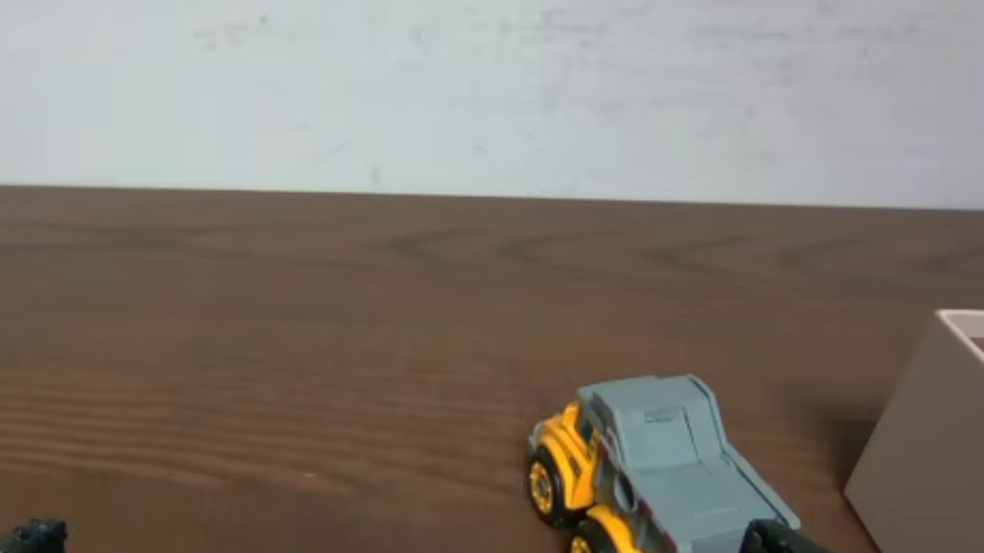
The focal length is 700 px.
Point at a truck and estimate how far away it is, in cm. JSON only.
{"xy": [639, 481], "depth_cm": 24.7}
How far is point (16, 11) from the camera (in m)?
0.568
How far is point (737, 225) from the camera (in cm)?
56.1
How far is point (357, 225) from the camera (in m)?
0.570
